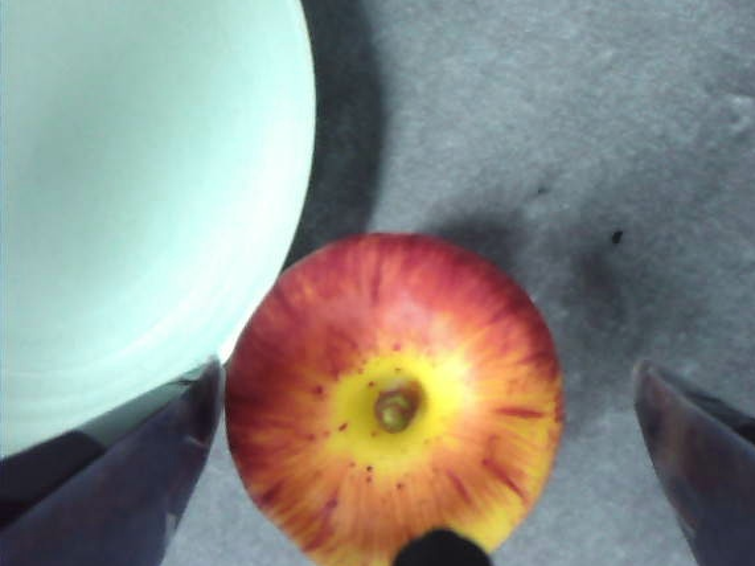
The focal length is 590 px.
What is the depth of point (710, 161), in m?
0.163
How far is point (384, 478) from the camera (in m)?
0.107
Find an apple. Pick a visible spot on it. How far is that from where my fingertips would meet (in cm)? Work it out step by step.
Where the fingertips would meet: at (431, 377), depth ≈ 13.4 cm
Apple: at (393, 390), depth ≈ 11.0 cm
Ahead = object depth - fingertip depth = 11.0 - 13.4 = -2.4 cm
Right of the fingertips ≈ -0.7 cm
Down from the fingertips ≈ -0.2 cm
Total distance = √(ahead² + right² + down²) = √((-2.4)² + (-0.7)² + (-0.2)²) = 2.5 cm
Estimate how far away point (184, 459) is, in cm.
11.3
